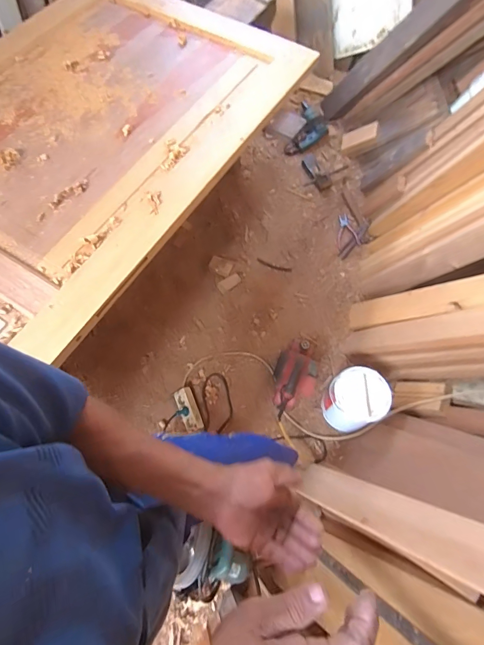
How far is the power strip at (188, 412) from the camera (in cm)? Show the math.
Opposite edges: (181, 387), (197, 431)
True size across the line of sight ≈ 17.0 cm
Size in pixels = √((197 - 181)² + (431 - 387)²) = 47 px
Focal length ≈ 370 px
Distance from the camera = focal length · true size / size in pixels = 370 · 17.0 / 47 = 133.8 cm
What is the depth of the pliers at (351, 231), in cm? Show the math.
Opposite edges: (339, 214), (344, 246)
True size across the line of sight ≈ 14.2 cm
Size in pixels = √((344 - 339)² + (246 - 214)²) = 32 px
Distance from the camera = focal length · true size / size in pixels = 370 · 14.2 / 32 = 164.2 cm
